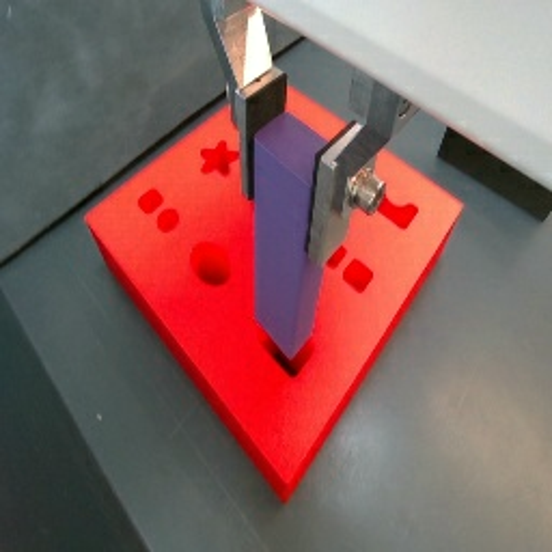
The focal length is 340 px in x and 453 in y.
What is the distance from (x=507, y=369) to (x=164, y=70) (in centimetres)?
41.7

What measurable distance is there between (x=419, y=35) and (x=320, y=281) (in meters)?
0.118

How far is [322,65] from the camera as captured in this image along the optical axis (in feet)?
1.592

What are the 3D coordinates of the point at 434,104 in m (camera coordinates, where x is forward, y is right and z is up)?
(0.066, 0.032, 0.026)

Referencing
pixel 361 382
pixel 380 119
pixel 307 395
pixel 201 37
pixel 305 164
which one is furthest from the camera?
pixel 201 37

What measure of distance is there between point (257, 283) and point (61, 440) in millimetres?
156

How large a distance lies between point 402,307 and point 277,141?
15.9cm

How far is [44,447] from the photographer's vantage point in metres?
0.201

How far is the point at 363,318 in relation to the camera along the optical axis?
23.7 cm

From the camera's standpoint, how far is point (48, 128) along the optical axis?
1.098 feet

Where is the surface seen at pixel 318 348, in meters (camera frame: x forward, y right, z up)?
(0.228, 0.033, -0.035)

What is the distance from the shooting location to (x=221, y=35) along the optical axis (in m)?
0.120

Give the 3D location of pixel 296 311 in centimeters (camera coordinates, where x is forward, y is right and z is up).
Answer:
(17.4, 1.4, -1.3)

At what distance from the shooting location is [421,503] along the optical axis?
8.99 inches

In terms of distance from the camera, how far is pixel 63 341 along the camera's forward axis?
0.285 metres

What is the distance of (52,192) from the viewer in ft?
1.107

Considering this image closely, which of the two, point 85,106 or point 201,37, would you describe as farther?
point 201,37

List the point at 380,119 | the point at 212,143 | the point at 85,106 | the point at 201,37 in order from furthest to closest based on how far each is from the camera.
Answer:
the point at 201,37 → the point at 85,106 → the point at 212,143 → the point at 380,119

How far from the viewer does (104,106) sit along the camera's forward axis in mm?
362

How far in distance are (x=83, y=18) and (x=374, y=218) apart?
334 millimetres

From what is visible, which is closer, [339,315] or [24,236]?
[339,315]

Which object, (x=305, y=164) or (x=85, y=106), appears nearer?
(x=305, y=164)

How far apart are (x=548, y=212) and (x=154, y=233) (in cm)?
38.2
